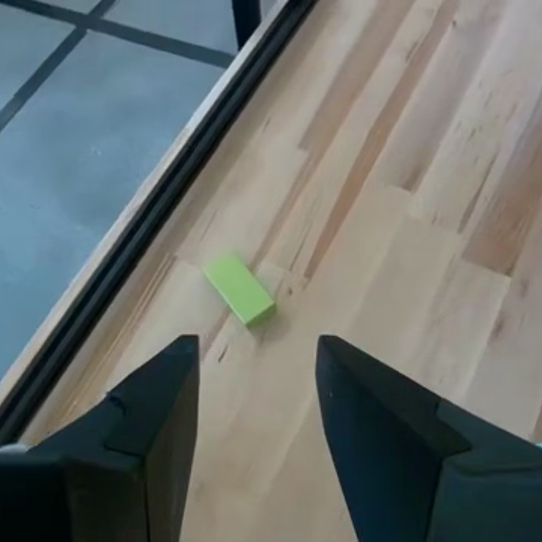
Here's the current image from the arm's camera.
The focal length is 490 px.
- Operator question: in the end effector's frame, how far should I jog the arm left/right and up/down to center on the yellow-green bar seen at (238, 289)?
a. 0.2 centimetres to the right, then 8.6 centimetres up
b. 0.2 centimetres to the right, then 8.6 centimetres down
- b.
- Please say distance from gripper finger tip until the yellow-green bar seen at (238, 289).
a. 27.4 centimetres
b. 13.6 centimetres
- a.
